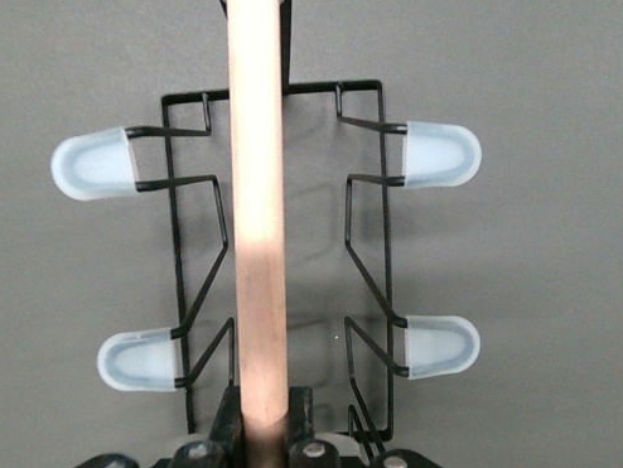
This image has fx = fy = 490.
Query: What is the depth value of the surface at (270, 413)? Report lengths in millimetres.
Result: 134 mm
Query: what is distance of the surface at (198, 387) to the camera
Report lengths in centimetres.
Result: 30.9 cm
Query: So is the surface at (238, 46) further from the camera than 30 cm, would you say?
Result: Nope
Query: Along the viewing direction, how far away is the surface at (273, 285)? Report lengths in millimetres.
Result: 131 mm
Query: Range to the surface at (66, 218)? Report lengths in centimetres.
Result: 29.5 cm
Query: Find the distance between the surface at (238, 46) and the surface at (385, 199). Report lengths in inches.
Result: 7.6 in
